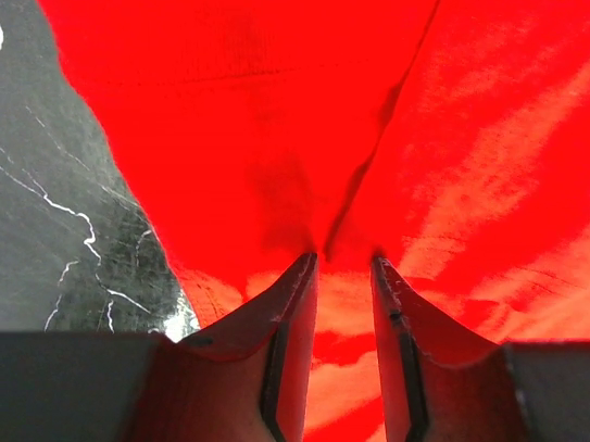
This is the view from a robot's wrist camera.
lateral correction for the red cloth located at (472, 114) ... right
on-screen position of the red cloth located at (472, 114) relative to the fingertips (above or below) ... above
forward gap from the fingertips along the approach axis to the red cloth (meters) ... 0.014
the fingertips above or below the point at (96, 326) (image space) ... above
